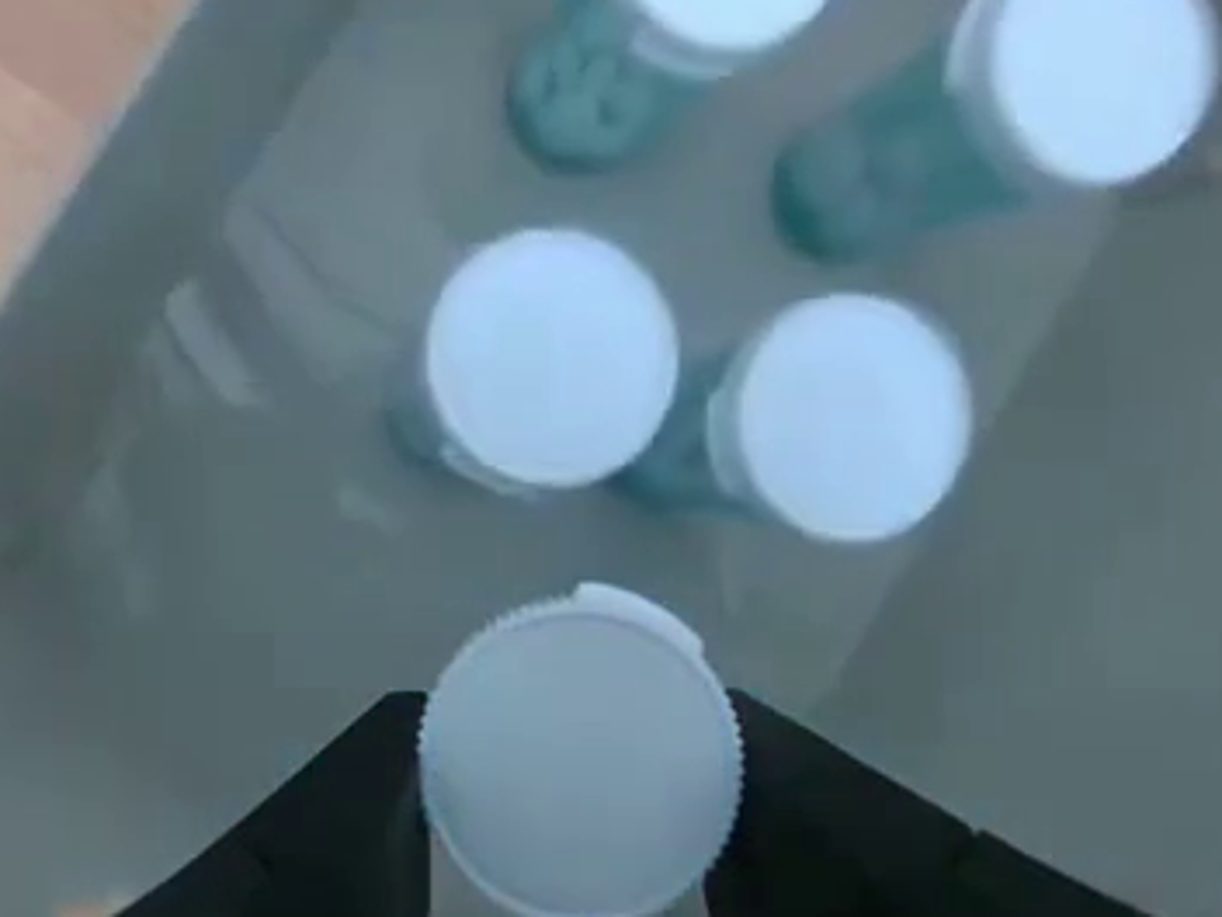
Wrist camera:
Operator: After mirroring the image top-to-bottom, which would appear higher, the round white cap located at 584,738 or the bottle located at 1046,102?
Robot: The round white cap
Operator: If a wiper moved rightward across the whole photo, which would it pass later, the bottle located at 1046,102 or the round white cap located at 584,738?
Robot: The bottle
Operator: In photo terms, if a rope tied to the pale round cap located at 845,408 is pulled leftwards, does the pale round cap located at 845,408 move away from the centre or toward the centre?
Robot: Toward the centre
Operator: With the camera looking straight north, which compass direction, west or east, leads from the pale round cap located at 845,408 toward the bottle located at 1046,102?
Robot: East
